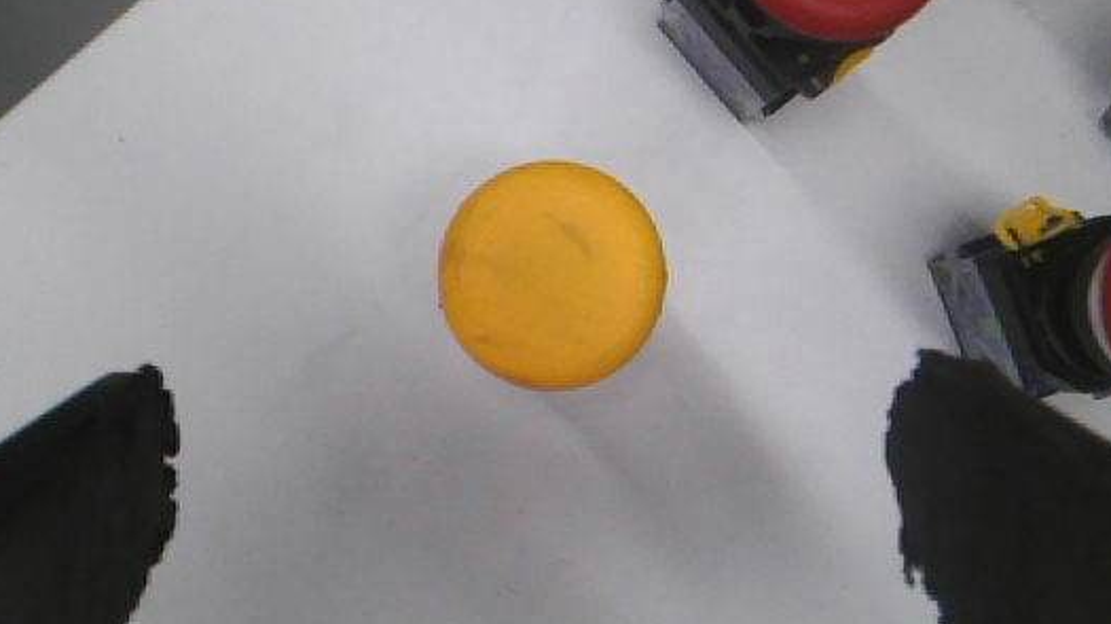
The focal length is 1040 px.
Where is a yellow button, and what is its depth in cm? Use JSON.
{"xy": [553, 273], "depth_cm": 17.0}
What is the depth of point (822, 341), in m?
0.244
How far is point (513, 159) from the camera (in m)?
0.247
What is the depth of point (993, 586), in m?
0.089
